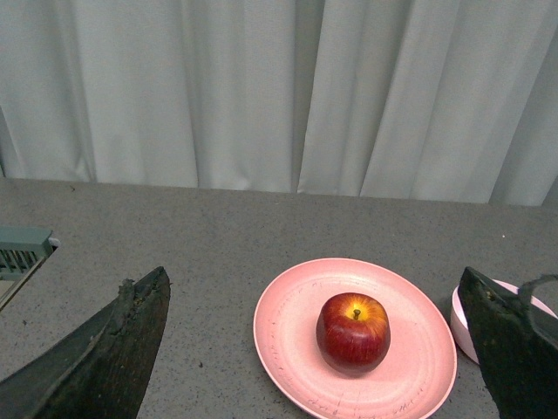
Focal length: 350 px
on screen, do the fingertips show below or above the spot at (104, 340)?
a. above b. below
a. above
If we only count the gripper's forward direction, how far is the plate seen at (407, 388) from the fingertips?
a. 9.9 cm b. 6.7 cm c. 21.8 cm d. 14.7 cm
d. 14.7 cm
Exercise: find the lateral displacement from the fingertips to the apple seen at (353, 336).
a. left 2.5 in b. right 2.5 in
b. right 2.5 in
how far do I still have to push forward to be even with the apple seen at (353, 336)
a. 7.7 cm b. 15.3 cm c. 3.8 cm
b. 15.3 cm
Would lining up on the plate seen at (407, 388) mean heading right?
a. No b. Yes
b. Yes
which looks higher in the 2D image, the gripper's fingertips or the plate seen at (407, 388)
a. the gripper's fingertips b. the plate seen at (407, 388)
a. the gripper's fingertips
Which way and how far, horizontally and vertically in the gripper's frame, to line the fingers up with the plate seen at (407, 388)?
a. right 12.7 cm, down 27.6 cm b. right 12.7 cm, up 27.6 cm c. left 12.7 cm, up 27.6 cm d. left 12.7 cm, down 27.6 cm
a. right 12.7 cm, down 27.6 cm
